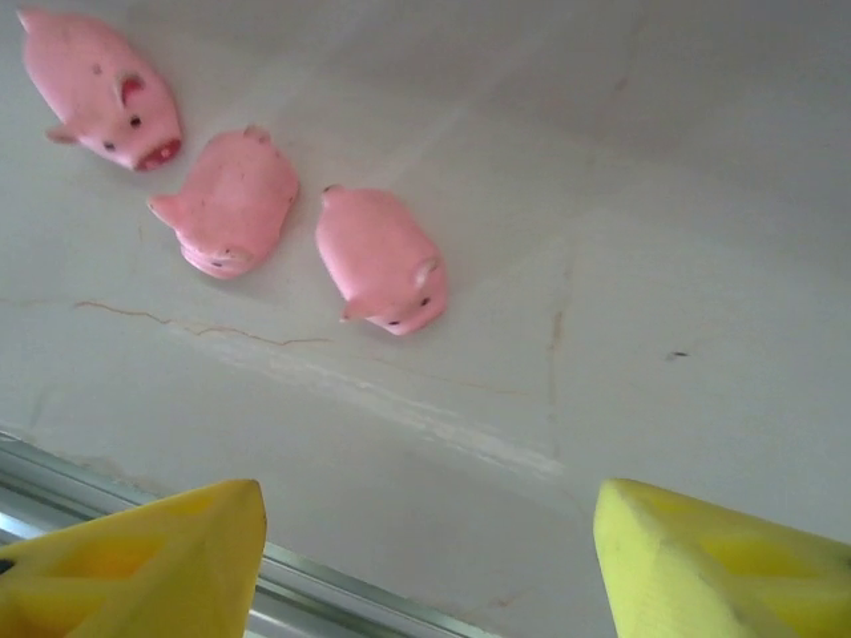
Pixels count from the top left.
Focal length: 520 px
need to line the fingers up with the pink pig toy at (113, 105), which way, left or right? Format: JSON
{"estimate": "left"}
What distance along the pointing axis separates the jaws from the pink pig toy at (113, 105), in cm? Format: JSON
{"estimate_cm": 9.1}
